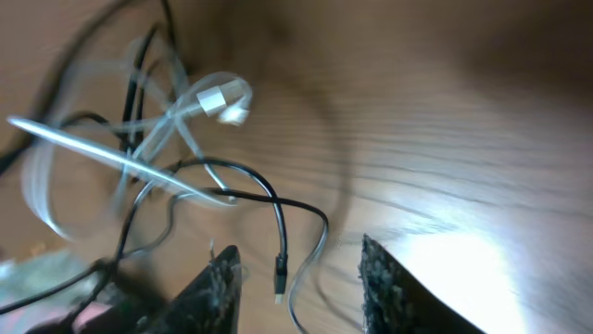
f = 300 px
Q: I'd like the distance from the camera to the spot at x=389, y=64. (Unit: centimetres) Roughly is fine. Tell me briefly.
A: About 17 cm.
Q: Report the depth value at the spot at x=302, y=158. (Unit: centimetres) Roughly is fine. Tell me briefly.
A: It's 22 cm away.
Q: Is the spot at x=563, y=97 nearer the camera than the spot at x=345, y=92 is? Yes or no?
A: Yes
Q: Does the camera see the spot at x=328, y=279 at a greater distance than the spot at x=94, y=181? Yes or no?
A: No
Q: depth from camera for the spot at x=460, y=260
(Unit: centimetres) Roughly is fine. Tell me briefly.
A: 16 cm from the camera.
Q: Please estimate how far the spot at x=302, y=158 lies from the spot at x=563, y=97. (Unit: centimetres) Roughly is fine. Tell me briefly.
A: ~14 cm
